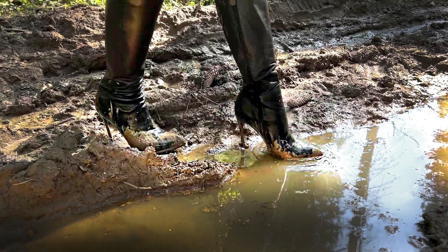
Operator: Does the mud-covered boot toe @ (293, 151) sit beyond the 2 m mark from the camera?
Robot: no
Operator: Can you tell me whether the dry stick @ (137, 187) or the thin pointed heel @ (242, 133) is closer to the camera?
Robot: the dry stick
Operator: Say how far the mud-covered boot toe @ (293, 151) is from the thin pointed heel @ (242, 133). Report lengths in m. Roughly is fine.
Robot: about 0.14 m
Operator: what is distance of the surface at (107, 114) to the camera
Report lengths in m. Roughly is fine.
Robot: about 1.13 m
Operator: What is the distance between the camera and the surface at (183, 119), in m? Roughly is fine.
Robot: about 1.34 m
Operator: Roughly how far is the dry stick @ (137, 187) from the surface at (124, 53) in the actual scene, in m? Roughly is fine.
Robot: about 0.31 m
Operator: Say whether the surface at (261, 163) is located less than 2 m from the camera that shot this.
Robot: yes
